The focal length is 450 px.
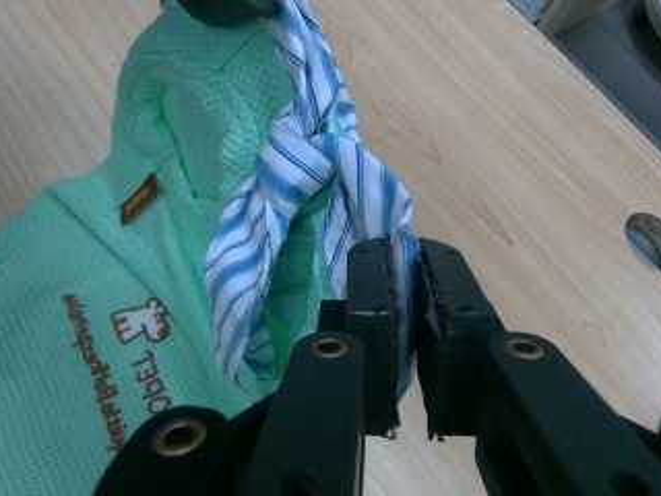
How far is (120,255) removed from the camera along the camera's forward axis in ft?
0.728

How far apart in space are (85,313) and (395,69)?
0.836ft

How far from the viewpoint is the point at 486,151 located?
0.311m

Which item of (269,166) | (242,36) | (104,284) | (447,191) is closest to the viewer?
(269,166)

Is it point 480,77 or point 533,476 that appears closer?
point 533,476

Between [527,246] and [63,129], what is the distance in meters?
0.283

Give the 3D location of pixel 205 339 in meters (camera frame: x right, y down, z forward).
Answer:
(-0.056, 0.041, 0.207)

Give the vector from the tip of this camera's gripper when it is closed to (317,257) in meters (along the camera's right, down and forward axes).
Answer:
(-0.020, -0.004, -0.002)

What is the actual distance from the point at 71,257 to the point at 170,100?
109 mm

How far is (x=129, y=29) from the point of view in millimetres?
294

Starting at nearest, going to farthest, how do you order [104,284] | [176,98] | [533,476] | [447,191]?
1. [533,476]
2. [176,98]
3. [104,284]
4. [447,191]

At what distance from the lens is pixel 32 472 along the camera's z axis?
7.31 inches

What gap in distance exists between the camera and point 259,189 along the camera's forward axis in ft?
0.348

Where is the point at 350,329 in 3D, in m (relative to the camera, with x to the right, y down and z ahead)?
(0.003, 0.014, 0.075)

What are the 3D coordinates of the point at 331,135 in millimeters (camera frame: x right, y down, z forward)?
(0, -25, 100)

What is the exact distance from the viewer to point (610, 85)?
4.124 feet

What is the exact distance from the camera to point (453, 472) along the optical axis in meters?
0.216

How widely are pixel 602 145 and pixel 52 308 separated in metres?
0.379

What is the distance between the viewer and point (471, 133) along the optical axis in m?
0.316

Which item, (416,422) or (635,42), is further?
(635,42)

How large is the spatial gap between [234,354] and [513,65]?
14.02 inches

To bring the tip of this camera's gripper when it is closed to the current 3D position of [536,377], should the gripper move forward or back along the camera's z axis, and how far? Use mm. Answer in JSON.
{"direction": "back", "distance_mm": 51}

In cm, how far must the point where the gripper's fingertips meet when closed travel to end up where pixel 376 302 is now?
3.7

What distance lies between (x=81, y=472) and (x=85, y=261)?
9.2 cm

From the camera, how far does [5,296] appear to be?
0.210 metres

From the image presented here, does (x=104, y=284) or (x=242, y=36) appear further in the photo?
(x=104, y=284)

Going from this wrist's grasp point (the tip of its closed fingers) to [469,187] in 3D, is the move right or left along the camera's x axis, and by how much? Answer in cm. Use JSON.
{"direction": "right", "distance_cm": 7.7}
